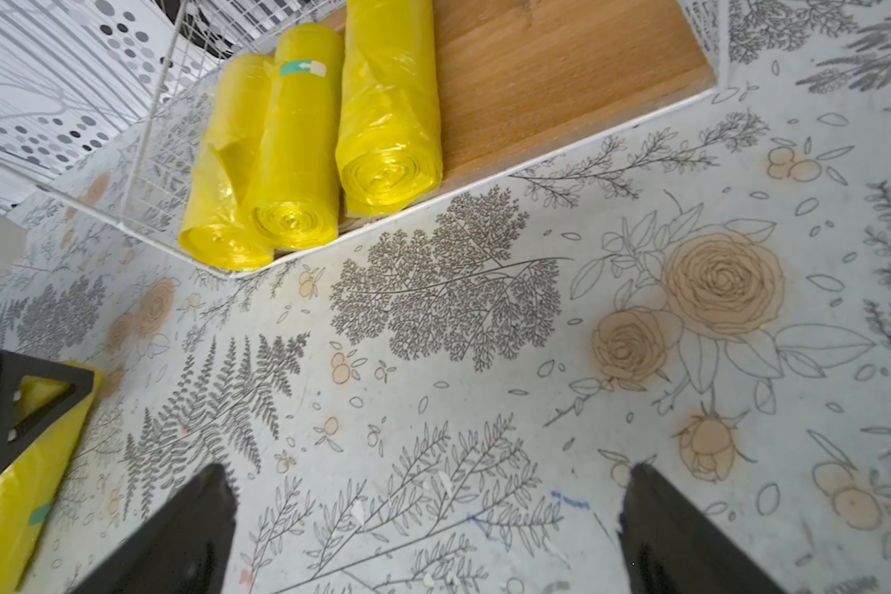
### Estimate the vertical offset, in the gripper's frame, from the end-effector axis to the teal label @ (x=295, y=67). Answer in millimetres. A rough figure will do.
Up by 47 mm.

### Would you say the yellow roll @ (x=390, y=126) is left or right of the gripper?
Left.

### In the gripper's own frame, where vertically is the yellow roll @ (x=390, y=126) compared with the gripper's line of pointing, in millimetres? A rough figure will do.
Up by 32 mm.

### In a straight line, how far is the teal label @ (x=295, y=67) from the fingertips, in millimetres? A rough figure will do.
245 mm.

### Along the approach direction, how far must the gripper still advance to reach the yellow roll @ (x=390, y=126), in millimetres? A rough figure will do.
151 mm.

